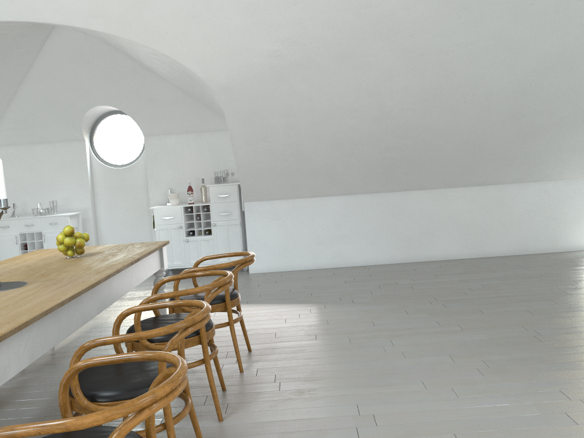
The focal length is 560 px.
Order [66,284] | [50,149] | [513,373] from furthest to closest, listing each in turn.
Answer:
[50,149] → [513,373] → [66,284]

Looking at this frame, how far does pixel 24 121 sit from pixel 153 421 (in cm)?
668

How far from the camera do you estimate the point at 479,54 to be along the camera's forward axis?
203 inches

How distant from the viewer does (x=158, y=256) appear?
414cm

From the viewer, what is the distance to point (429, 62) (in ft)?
17.1

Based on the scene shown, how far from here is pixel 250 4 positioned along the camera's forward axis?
4.56 metres

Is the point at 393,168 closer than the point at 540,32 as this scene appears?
No

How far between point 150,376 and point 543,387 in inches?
83.3

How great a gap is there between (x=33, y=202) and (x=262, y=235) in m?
3.31

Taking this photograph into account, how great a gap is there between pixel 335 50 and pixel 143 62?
2.49 metres

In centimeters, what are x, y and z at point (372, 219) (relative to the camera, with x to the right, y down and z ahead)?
(102, 0, 708)

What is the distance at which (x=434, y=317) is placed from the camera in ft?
15.0

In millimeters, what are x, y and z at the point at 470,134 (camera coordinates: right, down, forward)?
(1970, -933, 6145)

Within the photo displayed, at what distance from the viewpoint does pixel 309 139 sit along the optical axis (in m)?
6.08

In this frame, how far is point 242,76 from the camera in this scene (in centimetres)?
524

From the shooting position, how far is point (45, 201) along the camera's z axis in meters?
7.80

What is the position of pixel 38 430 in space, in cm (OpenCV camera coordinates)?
(-60, 50, 136)

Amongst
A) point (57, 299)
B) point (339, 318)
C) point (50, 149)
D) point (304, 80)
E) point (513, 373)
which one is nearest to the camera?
point (57, 299)

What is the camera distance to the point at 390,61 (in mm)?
5172

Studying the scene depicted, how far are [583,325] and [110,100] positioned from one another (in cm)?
590

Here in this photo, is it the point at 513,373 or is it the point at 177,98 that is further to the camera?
the point at 177,98

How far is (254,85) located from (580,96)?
3356 mm
